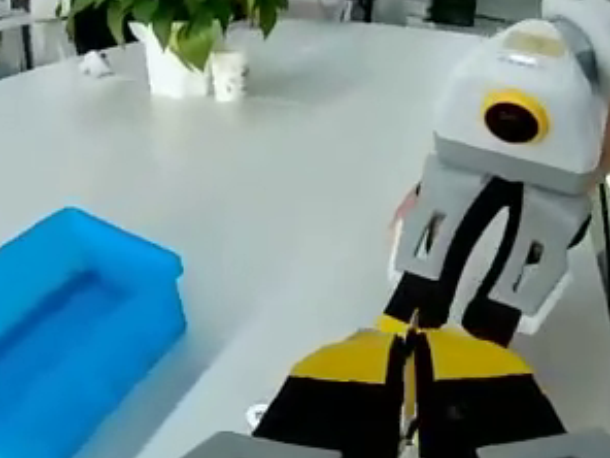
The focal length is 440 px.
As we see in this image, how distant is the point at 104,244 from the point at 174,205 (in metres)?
0.13

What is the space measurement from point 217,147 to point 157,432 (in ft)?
1.23

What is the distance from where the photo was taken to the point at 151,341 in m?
0.24

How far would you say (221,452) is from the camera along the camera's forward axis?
6.4 centimetres

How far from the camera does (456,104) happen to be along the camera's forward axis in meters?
0.16

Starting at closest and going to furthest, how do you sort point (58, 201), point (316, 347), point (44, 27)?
point (316, 347) → point (58, 201) → point (44, 27)

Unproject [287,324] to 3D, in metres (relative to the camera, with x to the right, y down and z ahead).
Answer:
(-0.013, 0.062, 0.278)

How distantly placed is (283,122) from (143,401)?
44.5 centimetres

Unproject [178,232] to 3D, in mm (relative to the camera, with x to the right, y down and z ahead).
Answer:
(-109, 6, 365)

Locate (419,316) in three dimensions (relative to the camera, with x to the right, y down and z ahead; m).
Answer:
(0.047, 0.038, 0.178)

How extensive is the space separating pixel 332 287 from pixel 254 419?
11.9cm

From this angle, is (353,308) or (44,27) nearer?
(353,308)

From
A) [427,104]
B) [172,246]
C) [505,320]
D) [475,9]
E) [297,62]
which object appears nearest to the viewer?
[505,320]

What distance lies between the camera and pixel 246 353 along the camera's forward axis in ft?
0.84

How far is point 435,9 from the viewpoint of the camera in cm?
446.4

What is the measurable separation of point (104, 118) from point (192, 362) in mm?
491

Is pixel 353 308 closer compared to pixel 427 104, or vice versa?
pixel 353 308

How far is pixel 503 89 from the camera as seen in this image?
0.465 ft

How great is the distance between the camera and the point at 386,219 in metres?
0.38

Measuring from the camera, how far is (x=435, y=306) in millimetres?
178

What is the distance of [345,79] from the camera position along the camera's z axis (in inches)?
31.92

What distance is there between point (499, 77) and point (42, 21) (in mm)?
3393

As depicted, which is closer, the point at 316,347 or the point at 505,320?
the point at 505,320
